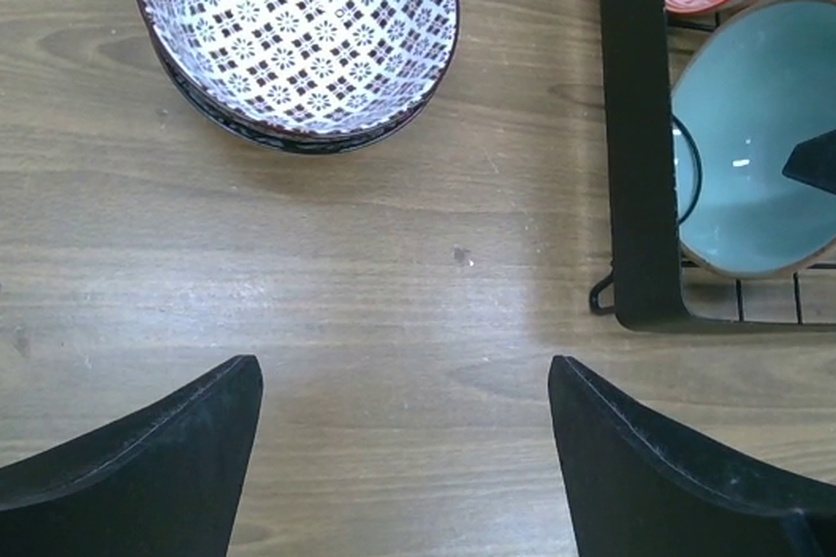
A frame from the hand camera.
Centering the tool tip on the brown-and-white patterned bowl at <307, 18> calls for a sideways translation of 1.9 inches to the left.
